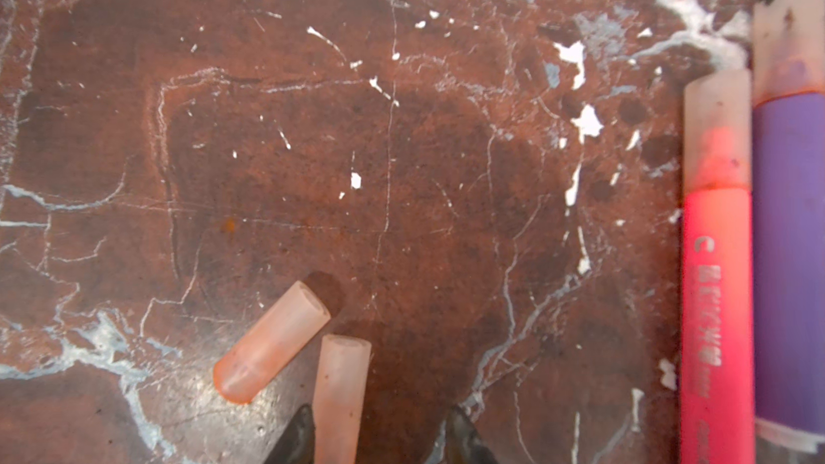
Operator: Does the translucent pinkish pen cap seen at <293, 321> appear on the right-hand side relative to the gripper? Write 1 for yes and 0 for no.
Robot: 0
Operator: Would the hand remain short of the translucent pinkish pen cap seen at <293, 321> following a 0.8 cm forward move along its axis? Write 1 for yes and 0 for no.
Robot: 1
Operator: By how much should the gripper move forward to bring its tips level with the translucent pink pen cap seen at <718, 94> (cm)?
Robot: 4.9 cm from the fingertips.
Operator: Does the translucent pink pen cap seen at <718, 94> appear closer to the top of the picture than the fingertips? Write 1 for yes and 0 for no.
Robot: 1.
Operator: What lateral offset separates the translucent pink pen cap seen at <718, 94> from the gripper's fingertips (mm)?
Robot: 109 mm right, more or less.
